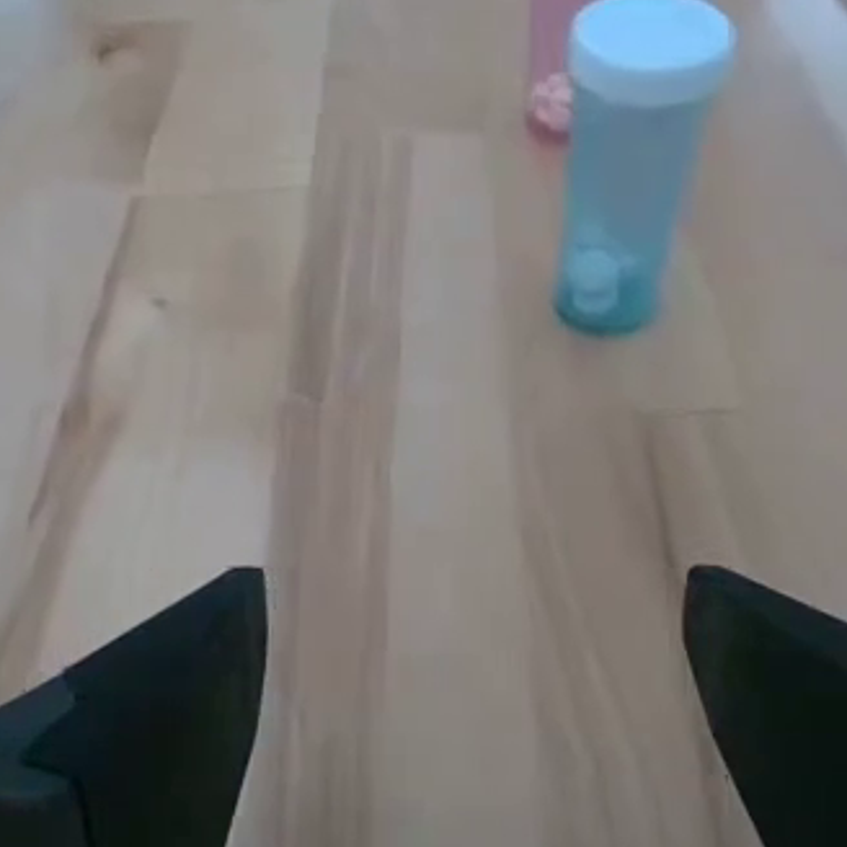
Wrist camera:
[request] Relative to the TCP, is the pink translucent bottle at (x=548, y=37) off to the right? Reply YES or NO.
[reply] YES.
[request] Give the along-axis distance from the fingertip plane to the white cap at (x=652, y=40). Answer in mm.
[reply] 55 mm.
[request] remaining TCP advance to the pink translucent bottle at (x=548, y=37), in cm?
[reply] 19.1 cm.
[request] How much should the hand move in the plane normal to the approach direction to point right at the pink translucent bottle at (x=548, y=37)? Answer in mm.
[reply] Right 34 mm / up 91 mm.
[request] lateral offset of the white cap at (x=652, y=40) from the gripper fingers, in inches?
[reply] Right 1.2 in.
